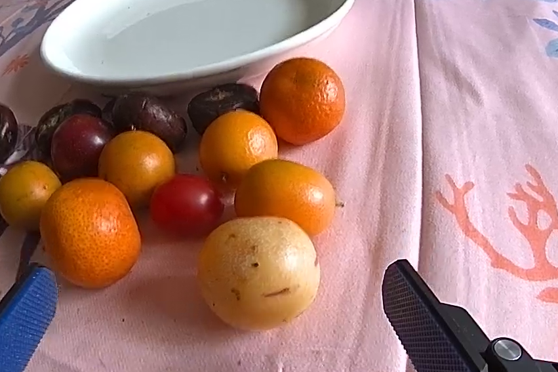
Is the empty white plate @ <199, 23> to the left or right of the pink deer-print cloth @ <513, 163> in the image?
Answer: left
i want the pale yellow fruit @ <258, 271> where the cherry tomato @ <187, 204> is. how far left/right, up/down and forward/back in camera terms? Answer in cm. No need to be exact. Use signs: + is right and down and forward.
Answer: [-3, -2, 5]
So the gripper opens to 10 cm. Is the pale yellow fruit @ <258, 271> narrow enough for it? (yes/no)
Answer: Yes
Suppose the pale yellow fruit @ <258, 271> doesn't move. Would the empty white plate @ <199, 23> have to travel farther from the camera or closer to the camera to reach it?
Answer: closer
